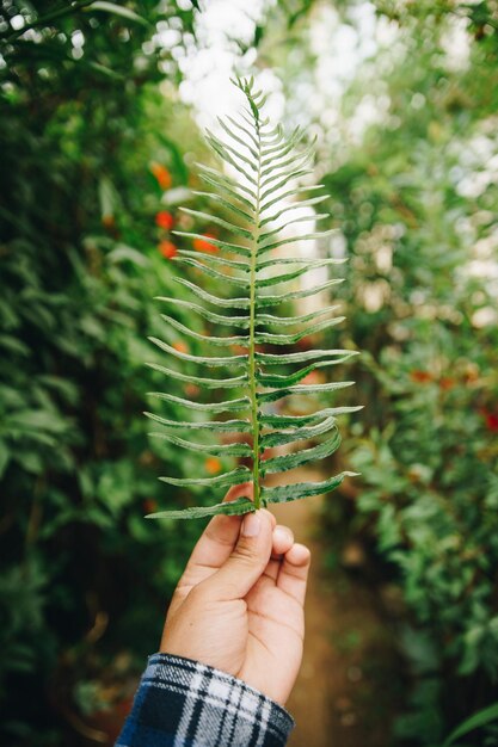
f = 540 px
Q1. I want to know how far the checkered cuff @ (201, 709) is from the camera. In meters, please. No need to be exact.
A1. 0.34 m or so.

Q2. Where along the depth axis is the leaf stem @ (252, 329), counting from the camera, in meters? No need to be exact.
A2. 0.31 m.

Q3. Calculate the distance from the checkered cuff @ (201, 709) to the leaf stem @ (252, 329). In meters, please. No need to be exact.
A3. About 0.24 m apart.

